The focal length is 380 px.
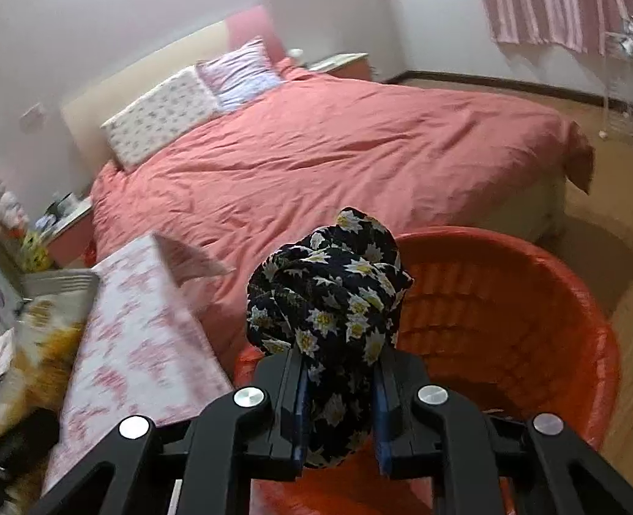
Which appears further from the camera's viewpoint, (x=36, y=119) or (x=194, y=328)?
(x=36, y=119)

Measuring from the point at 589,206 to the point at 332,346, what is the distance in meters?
1.53

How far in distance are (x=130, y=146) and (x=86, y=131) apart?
1.215ft

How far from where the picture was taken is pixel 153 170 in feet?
5.73

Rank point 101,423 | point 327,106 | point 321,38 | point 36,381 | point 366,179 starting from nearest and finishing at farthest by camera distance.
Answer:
point 101,423 → point 36,381 → point 366,179 → point 327,106 → point 321,38

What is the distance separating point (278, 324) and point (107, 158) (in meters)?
2.37

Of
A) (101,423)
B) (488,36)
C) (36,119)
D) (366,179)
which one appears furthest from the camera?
(488,36)

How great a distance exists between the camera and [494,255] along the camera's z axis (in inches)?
11.80

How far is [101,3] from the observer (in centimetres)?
166.1

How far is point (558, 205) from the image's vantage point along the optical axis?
1.08 metres

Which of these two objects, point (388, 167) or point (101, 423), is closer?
point (101, 423)

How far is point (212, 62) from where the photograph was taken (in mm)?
2078

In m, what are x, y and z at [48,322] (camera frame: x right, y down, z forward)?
(-0.357, 0.092, 0.407)

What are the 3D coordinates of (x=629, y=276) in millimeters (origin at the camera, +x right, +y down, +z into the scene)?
(989, 83, 901)

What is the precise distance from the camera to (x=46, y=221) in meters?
1.84

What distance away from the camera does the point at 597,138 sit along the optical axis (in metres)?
1.47

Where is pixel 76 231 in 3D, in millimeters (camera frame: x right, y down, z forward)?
(-1389, -125, 1872)

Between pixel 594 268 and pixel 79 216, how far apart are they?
2425 millimetres

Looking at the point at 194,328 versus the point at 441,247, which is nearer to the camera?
the point at 441,247

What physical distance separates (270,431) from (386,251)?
0.07 metres

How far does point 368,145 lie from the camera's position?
1114 mm

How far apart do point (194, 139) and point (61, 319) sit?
1.67 meters

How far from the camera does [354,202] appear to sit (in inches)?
34.45
